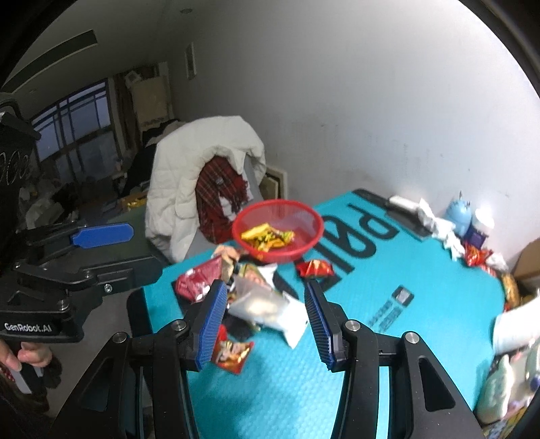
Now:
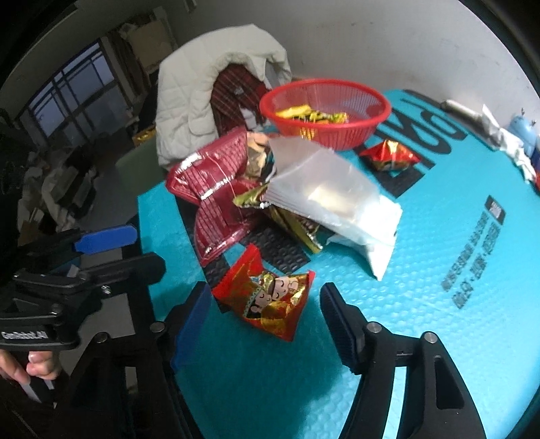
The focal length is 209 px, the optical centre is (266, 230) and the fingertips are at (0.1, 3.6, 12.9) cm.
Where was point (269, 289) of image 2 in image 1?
[230, 348]
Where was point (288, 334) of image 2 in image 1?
[238, 371]
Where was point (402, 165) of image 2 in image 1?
[323, 276]
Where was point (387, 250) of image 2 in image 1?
[298, 332]
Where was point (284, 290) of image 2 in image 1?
[238, 349]
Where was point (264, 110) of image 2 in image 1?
[234, 232]
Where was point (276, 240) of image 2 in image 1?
[235, 323]
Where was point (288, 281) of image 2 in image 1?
[240, 345]
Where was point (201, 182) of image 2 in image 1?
[195, 288]
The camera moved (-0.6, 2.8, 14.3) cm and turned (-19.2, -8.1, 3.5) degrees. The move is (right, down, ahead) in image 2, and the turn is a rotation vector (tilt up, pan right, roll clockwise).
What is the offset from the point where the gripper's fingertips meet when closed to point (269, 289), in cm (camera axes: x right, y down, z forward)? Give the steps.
In image 1: (230, 348)
Lens distortion: too large to triangulate
Depth ≈ 13.6 cm
Right of the camera = (x - centre x) · depth / focal length = (269 - 266) · 13.6 / 209 = 0.2 cm
Down from the camera = (y - centre y) · depth / focal length = (289 - 230) · 13.6 / 209 = 3.8 cm
From the fingertips = (right, down, depth) - fingertips = (0.2, 3.8, 13.6) - (0.1, 3.6, 12.9) = (0.1, 0.2, 0.7) cm
Would the fingertips close on that exact spot? maybe
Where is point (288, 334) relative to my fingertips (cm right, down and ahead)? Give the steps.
In image 1: (238, 371)
Lens distortion: too large to triangulate
Depth ≈ 11.9 cm
Right of the camera ≈ 1.4 cm
Down from the camera ≈ 6.5 cm
From the fingertips = (right, down, depth) - fingertips = (1.4, 6.5, 11.9) - (0.1, 3.6, 12.9) = (1.3, 2.9, -1.0) cm
Would the fingertips close on that exact spot? no
